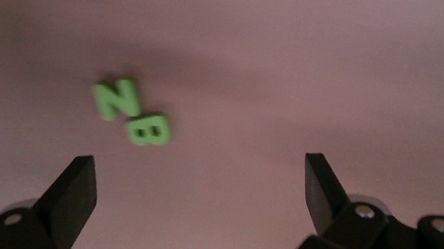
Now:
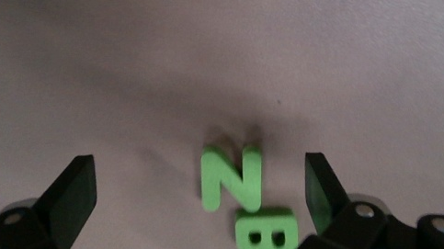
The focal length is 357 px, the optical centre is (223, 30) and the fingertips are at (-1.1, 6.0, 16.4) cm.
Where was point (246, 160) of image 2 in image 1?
[123, 85]
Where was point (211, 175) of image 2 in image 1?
[104, 100]
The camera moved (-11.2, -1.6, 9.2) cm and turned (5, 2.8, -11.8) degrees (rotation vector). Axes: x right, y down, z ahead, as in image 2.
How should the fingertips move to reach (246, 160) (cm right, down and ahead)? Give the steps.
In image 1: (123, 85)
Lens distortion: small
Corrected for the turn = (123, 85) rotated by (-5, -2.8, 11.8) degrees = (90, 94)
Disparity in x = 90 - 246 = -156 px
Pixels from centre = 90 - 223 = -133 px
Depth = (focal length * move right - pixels from centre * move ahead) / disparity = (357 * (-11.2) - (-133) * 9.2) / (-156) = (-3998.4 - (-1223.6)) / (-156) = -2774.8 / (-156) = 17.8 cm
Right of the camera = (x - centre x) * depth / focal length = (246 - 223) * 17.8 / 357 = 1.1 cm
Down from the camera = (y - centre y) * depth / focal length = (160 - 30) * 17.8 / 357 = 6.5 cm
From the fingertips = (right, down, depth) - fingertips = (1.1, 6.5, 17.8) - (-1.1, 6.0, 16.4) = (2.2, 0.5, 1.4) cm
If I closed now, would that point be between the fingertips? maybe
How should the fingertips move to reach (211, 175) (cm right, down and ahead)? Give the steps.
In image 1: (104, 100)
Lens distortion: small
Corrected for the turn = (104, 100) rotated by (-5, -2.8, 11.8) degrees = (66, 106)
Disparity in x = 66 - 211 = -145 px
Pixels from centre = 66 - 223 = -157 px
Depth = (focal length * move right - pixels from centre * move ahead) / disparity = (357 * (-11.2) - (-157) * 9.2) / (-145) = (-3998.4 - (-1444.4)) / (-145) = -2554 / (-145) = 17.6 cm
Right of the camera = (x - centre x) * depth / focal length = (211 - 223) * 17.6 / 357 = -0.6 cm
Down from the camera = (y - centre y) * depth / focal length = (175 - 30) * 17.6 / 357 = 7.1 cm
From the fingertips = (right, down, depth) - fingertips = (-0.6, 7.1, 17.6) - (-1.1, 6.0, 16.4) = (0.5, 1.1, 1.2) cm
If I closed now, would that point be between the fingertips? maybe
